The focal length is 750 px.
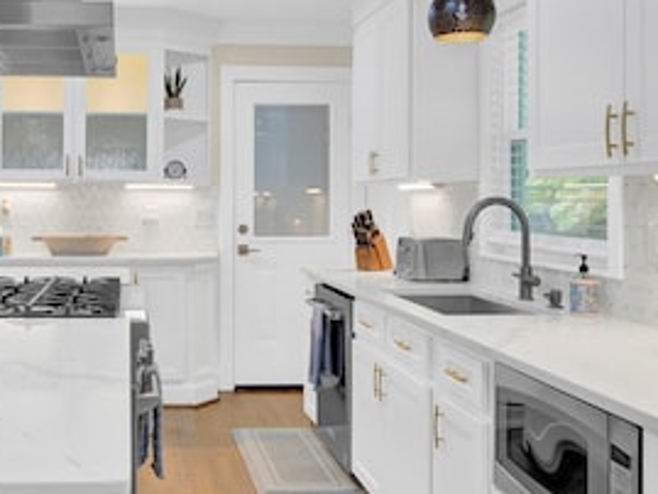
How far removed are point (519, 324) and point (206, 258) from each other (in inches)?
110

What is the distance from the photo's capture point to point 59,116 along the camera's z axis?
15.9ft

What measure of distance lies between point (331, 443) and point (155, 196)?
224 cm

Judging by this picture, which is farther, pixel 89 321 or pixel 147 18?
pixel 147 18

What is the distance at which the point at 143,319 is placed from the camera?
236 cm

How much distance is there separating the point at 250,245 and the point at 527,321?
2.95 metres

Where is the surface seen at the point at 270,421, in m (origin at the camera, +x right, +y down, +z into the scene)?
(-0.39, 1.07, 4.71)

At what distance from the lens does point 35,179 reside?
188 inches

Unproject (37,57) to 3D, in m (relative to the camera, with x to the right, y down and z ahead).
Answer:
(-1.18, -0.77, 2.85)

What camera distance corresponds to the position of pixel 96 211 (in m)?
5.17

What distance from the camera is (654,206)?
8.79 feet

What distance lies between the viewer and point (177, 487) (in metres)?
3.55

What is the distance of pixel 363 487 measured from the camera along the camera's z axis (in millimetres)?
3626

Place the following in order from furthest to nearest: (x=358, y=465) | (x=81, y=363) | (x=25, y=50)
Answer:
(x=358, y=465) > (x=25, y=50) > (x=81, y=363)

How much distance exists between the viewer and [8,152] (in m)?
4.79

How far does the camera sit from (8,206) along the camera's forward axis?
5037mm

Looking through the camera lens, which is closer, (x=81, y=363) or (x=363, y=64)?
(x=81, y=363)

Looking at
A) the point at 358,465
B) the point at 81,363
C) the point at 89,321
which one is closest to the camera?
the point at 81,363

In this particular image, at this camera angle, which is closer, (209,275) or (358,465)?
(358,465)

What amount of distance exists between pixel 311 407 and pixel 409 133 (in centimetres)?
176

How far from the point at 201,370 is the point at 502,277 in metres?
2.27

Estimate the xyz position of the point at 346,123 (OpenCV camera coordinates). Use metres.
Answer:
(0.09, -0.89, 5.48)

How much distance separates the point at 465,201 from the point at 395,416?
1.40 metres
